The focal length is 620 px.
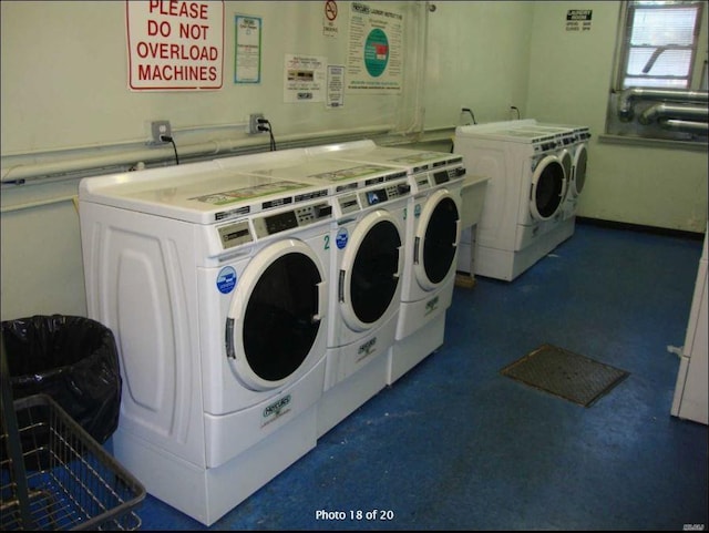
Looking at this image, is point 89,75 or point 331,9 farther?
point 331,9

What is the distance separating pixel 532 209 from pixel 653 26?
8.75ft

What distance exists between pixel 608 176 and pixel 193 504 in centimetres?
524

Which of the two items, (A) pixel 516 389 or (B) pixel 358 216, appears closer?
(B) pixel 358 216

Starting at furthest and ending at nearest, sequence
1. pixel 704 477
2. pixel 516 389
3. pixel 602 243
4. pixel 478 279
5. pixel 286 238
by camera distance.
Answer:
pixel 602 243
pixel 478 279
pixel 516 389
pixel 704 477
pixel 286 238

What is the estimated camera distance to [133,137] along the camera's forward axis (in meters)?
2.49

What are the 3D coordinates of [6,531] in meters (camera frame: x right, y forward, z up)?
(-0.91, 1.61, -0.69)

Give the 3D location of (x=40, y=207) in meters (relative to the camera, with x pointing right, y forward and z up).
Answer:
(-1.14, 2.25, 0.21)

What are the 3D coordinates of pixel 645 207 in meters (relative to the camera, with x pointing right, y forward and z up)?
(2.77, 5.89, 0.56)

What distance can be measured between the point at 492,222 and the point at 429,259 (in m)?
1.67

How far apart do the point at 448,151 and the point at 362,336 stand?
2.76 meters

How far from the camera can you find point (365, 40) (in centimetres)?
370

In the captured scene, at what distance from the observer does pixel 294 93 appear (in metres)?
3.26

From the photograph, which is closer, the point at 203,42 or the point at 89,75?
the point at 89,75

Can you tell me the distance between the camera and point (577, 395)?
2957mm

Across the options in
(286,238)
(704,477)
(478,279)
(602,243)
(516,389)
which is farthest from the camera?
(602,243)

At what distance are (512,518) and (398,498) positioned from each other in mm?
398

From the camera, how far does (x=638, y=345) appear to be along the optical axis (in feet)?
11.6

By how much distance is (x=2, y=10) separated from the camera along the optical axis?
77.7 inches

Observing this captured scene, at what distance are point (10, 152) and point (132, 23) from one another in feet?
2.27

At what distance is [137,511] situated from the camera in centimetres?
210

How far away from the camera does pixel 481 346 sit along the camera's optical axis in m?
3.45

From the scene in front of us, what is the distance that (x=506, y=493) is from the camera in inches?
88.6
